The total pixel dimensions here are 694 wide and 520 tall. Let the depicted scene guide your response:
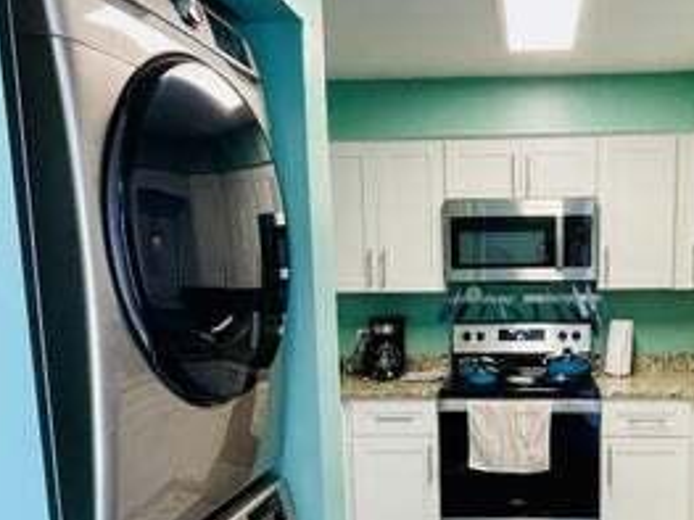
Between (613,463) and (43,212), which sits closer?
(43,212)

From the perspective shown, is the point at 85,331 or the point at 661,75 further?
the point at 661,75

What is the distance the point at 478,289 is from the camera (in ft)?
12.2

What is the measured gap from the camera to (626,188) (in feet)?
10.9

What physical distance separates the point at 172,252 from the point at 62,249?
178 millimetres

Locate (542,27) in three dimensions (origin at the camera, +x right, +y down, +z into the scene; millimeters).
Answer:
(811, -913, 2783)

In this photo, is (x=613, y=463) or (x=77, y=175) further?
(x=613, y=463)

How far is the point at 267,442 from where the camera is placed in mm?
1525

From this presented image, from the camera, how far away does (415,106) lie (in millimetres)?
3702

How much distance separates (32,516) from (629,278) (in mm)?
3094

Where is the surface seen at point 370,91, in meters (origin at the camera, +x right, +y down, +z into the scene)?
(0.18, -0.84, 3.78)

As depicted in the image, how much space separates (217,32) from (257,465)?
86 cm

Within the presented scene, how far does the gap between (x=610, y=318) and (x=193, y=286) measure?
296 cm

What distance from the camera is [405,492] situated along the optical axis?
3223 mm

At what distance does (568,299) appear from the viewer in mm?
3601

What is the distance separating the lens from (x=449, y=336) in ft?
12.5

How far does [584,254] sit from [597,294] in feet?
1.38

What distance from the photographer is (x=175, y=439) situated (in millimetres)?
1120

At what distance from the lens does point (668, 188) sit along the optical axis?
10.8 ft

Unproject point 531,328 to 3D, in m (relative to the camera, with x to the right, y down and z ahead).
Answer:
(1.04, 0.38, 3.60)

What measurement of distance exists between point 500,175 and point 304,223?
2.09 m
